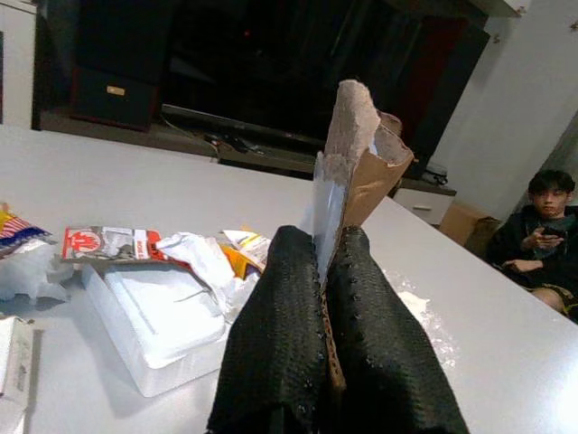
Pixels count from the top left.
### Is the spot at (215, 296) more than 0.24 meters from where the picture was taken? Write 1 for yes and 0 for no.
1

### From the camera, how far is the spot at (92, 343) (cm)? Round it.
It's about 26 centimeters away.

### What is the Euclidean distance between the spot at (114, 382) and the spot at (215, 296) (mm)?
Best guess: 96 millimeters.

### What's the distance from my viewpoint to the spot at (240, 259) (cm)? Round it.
Roughly 39 centimeters from the viewpoint.

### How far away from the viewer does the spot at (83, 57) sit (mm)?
936 millimeters or so.

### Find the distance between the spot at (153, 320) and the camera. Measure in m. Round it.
The depth is 0.27 meters.

